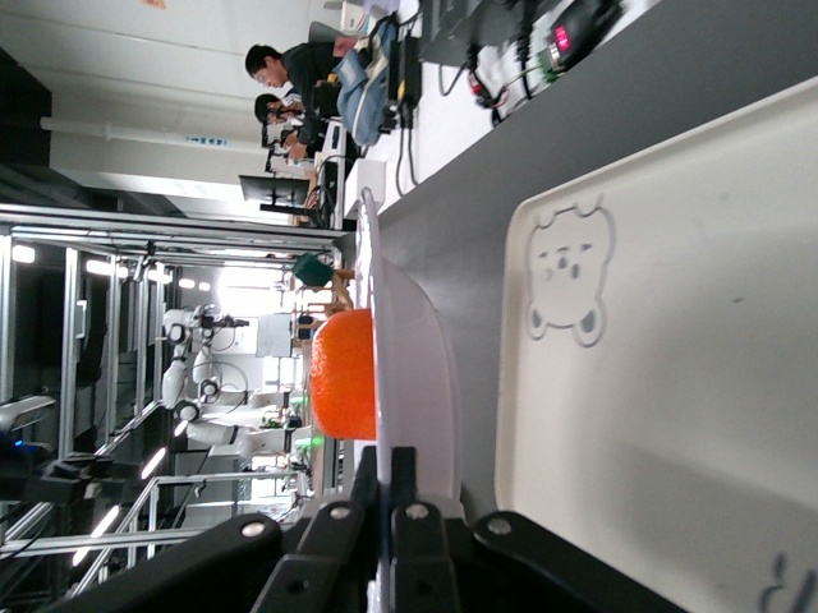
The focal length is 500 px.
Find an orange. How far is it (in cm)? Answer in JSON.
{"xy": [341, 370], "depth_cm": 21.7}
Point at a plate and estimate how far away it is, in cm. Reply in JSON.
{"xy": [657, 420], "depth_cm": 26.1}
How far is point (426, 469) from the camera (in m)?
0.166
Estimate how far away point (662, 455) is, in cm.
25.7
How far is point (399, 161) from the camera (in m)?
0.959
